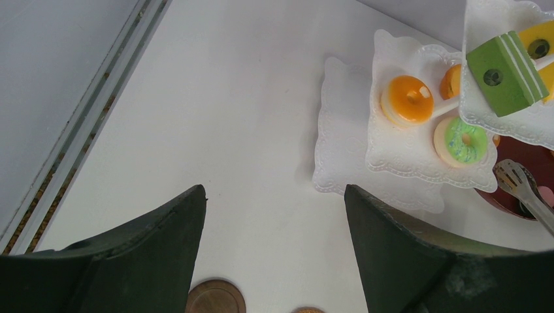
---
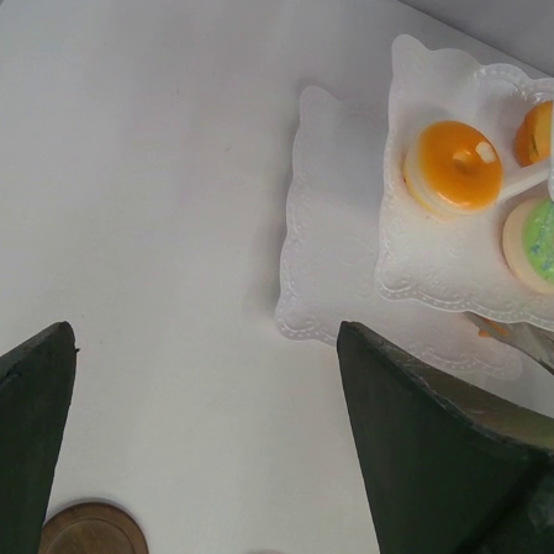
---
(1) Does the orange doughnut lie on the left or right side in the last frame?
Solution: right
